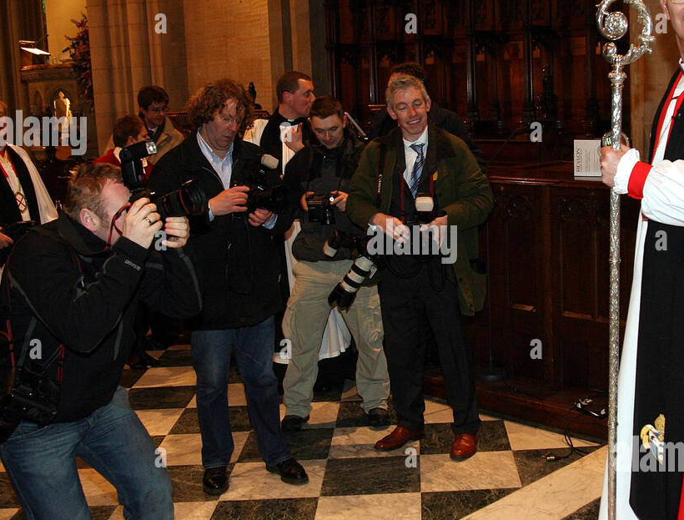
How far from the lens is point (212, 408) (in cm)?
389

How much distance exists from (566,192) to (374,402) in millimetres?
1404

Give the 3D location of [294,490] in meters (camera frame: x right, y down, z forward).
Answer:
(-0.19, 0.95, 3.89)

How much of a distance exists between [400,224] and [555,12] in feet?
13.5

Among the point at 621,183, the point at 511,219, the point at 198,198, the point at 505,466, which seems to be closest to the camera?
the point at 621,183

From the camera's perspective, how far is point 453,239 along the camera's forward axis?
158 inches

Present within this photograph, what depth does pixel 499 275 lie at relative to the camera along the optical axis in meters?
4.86

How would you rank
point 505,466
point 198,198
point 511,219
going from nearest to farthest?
point 198,198 < point 505,466 < point 511,219

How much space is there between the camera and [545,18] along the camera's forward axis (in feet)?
24.2

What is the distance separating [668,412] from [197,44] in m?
8.38

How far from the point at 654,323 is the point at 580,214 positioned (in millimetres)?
2159

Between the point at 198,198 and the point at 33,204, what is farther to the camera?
the point at 33,204

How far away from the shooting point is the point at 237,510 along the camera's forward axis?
374 cm

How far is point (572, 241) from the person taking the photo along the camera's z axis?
454 cm

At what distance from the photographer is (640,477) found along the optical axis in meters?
2.37

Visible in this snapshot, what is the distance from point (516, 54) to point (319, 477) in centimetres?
483

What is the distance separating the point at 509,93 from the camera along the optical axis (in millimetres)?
7848

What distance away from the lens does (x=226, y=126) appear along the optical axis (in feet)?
12.1

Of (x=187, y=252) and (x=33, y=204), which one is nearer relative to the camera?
(x=187, y=252)

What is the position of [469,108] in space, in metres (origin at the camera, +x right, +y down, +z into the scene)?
(1.08, -1.29, 7.97)

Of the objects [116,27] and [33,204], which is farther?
[116,27]

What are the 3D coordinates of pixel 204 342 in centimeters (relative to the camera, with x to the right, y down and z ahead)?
(-54, 33, 376)

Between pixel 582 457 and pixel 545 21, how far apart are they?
447 cm
